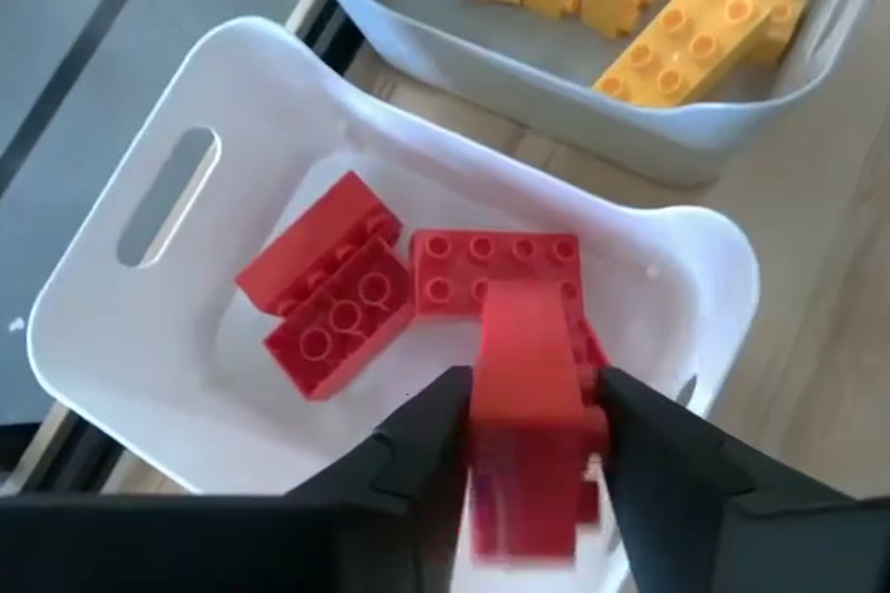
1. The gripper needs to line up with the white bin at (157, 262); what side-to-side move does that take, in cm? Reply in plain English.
Seen from the wrist camera, the white bin at (157, 262) is offset from the fingertips by 14.4 centimetres to the left.
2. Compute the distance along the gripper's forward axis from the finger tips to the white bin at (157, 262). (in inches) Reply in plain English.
The white bin at (157, 262) lies ahead of the gripper tips, along the gripper axis, by 4.2 inches.
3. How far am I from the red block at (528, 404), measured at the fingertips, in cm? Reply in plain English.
Straight-line range from the fingertips to the red block at (528, 404): 2.3 centimetres.
